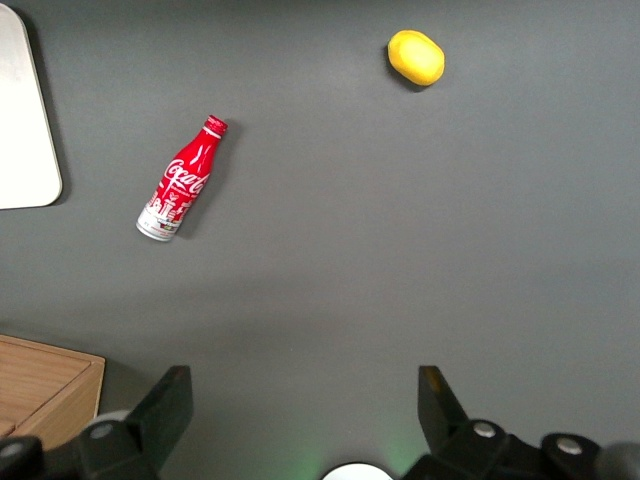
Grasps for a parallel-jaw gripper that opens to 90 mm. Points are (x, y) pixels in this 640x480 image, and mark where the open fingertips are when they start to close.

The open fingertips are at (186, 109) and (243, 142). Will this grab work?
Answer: No

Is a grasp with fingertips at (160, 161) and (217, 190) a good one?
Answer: Yes

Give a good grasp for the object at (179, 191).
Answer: [[165, 163], [209, 192]]

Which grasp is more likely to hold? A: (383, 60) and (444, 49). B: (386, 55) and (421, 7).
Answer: A

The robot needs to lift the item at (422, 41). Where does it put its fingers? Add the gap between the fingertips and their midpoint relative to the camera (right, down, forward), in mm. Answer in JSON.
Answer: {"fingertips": [[397, 82], [431, 36]], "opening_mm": 75, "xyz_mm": [122, -246, 522]}

